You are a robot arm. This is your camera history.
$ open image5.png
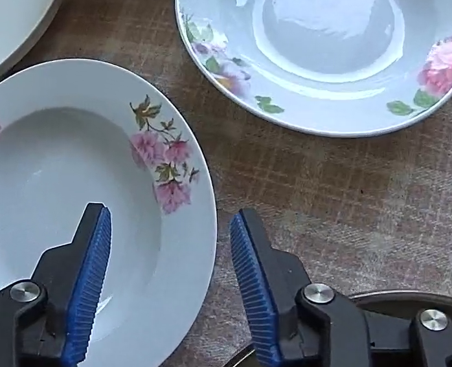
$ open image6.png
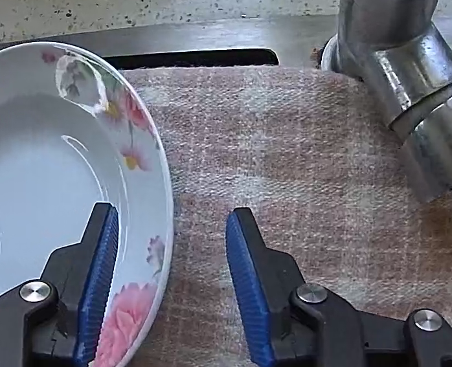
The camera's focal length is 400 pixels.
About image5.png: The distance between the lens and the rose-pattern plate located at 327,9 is 9.0in.
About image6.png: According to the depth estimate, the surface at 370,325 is 3.3in from the camera.
